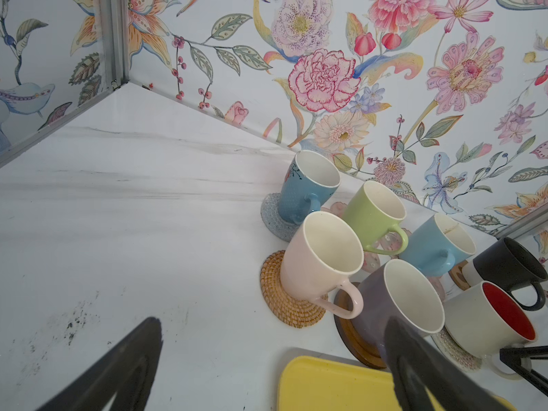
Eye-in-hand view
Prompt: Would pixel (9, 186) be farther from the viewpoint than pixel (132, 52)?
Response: no

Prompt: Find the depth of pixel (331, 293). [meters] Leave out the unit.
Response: 0.361

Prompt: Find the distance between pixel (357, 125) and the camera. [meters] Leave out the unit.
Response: 0.586

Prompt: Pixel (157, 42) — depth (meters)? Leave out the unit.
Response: 0.494

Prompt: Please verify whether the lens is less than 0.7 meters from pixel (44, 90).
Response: yes

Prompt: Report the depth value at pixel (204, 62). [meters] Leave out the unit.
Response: 0.514

